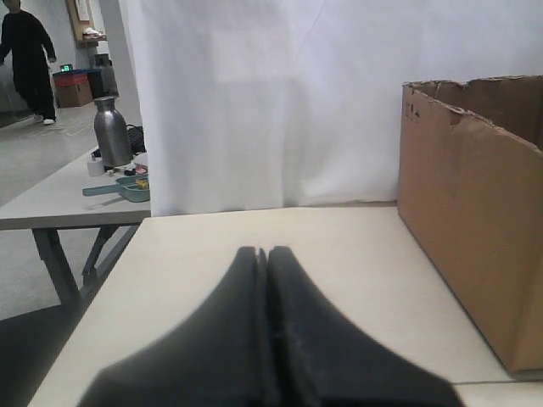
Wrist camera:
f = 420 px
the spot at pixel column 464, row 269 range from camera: 416 millimeters
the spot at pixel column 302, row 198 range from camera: 702 millimeters
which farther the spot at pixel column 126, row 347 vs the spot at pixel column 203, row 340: The spot at pixel column 126, row 347
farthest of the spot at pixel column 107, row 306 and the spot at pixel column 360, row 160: The spot at pixel column 360, row 160
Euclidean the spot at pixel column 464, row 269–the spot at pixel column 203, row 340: 407 millimeters
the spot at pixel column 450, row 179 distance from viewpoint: 437 millimeters
